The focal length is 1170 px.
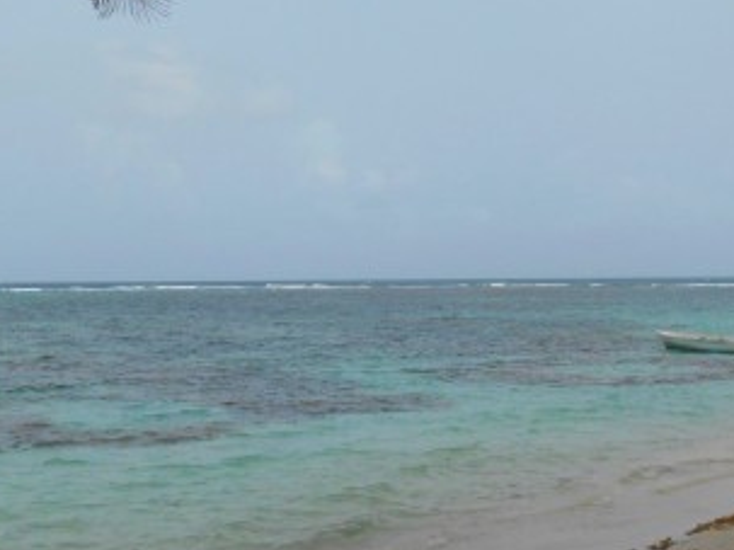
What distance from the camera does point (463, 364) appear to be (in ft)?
94.9

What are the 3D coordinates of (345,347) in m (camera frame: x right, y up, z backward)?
(-0.66, -2.19, -35.85)

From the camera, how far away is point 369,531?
10.1 metres

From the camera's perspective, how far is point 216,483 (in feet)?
41.0

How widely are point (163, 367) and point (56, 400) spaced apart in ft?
24.7

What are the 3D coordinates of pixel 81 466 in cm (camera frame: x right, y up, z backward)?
(-332, -221, -1382)

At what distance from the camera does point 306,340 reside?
39.5 metres

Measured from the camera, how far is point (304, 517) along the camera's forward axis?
1070 centimetres

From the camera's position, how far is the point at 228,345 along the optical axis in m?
36.4

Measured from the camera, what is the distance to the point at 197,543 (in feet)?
31.8

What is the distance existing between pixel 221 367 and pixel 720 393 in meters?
12.0

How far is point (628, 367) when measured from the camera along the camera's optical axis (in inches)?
1099

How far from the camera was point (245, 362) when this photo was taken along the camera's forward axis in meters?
29.8

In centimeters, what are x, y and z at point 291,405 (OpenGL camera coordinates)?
(-127, -221, -2011)
